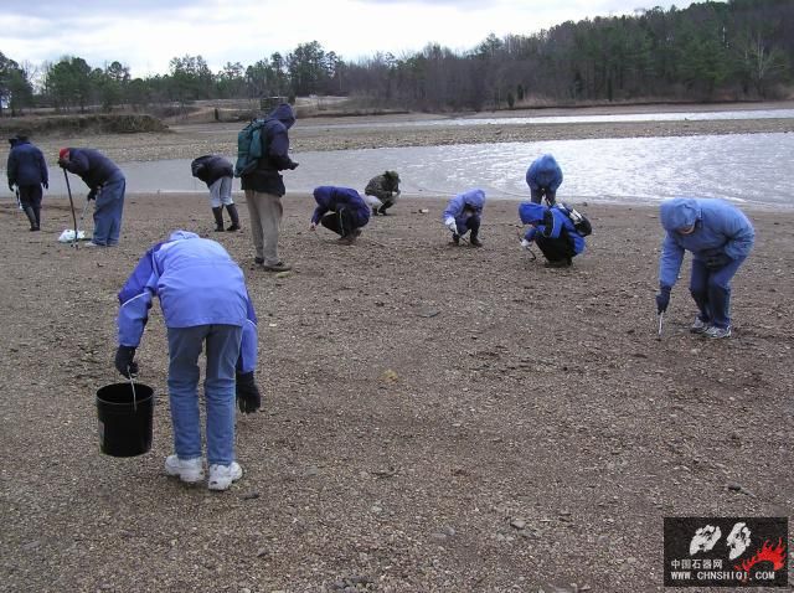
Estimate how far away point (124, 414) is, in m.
4.152
